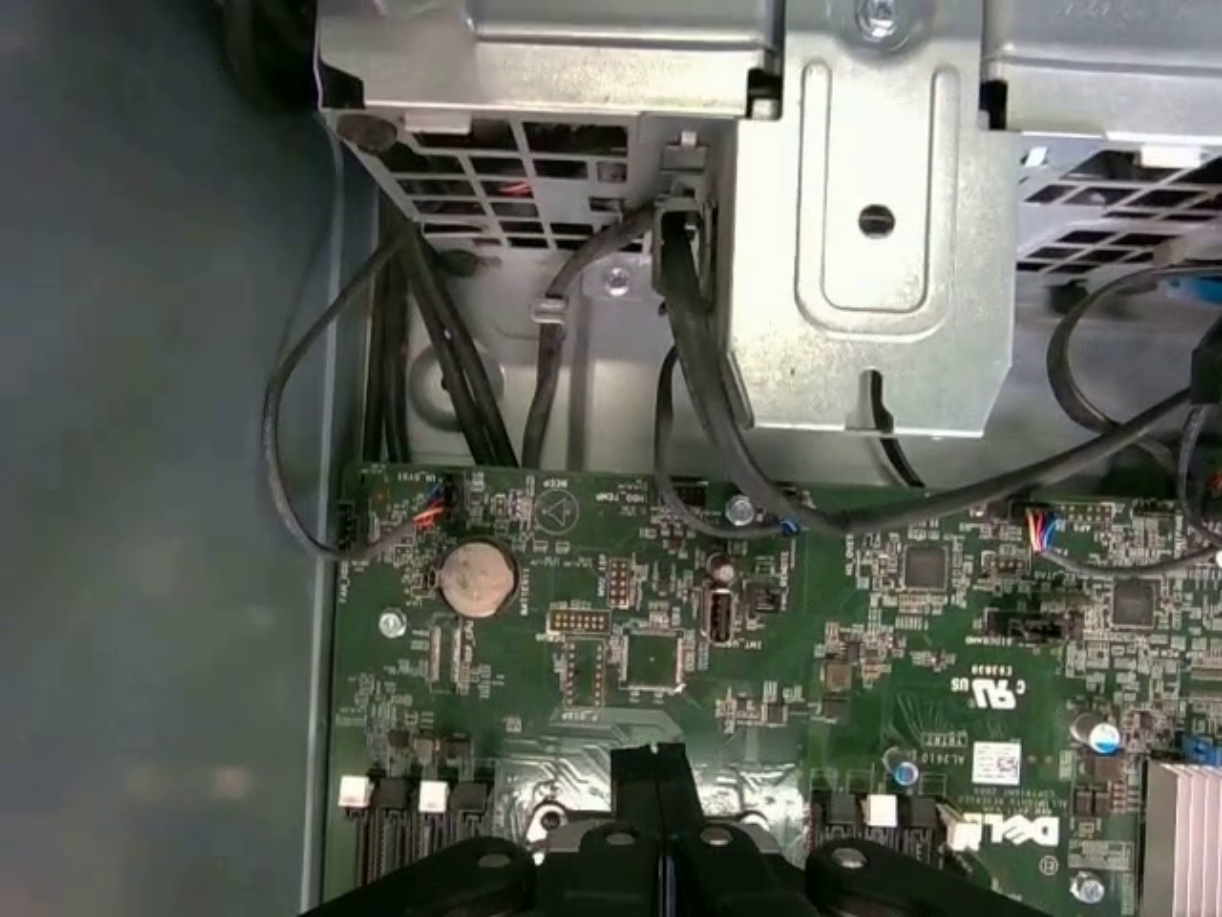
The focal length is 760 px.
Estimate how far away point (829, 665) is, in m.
0.206
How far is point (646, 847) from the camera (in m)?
0.103
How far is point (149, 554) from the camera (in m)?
0.128
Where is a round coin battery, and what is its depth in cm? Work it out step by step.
Location: (480, 570)
Opposite edges: (449, 606), (503, 552)
Apparent size = √((503 − 449)² + (606 − 552)²) = 76 px
Actual size ≈ 2.1 cm
Distance from the camera = focal length × actual size ÷ apparent size = 760 × 2.1 ÷ 76 = 21.0 cm
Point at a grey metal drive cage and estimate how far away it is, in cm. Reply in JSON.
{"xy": [869, 213], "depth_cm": 12.9}
